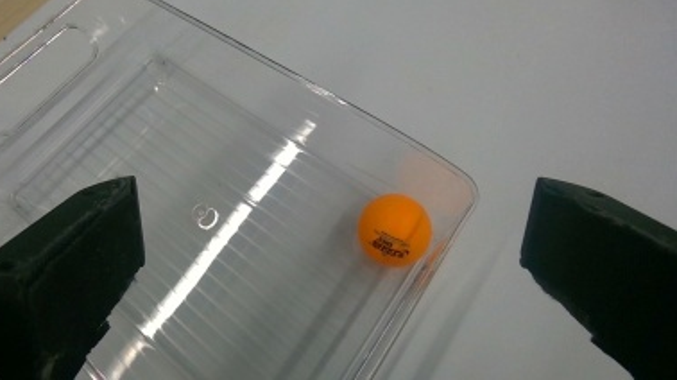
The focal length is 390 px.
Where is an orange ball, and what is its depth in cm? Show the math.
Position in the image: (393, 223)
Edge pixels: (394, 194), (394, 266)
Apparent size = 266 - 194 = 72 px
Physical size ≈ 3.7 cm
Depth = focal length × physical size / apparent size = 390 × 3.7 / 72 = 20.0 cm
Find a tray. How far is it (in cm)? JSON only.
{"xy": [129, 94], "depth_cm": 30.3}
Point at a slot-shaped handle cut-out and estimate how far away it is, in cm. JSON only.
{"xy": [27, 88], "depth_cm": 31.6}
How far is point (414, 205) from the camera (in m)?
0.206
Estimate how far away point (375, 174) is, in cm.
26.0
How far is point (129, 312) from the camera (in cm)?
23.7
